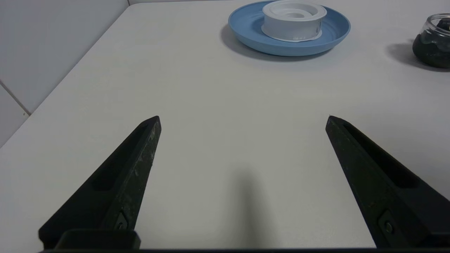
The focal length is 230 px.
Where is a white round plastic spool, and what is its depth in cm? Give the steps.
Location: (297, 25)
Opposite edges: (264, 19), (320, 22)
Apparent span = √((320 - 264)² + (22 - 19)²) = 56 px
Real span ≈ 8.8 cm
Distance from the camera = focal length · real span / apparent span = 230 · 8.8 / 56 = 36.1 cm
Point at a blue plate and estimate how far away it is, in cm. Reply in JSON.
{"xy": [246, 20], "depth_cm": 42.0}
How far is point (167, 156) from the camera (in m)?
0.22
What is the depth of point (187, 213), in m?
0.18
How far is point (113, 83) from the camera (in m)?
0.31
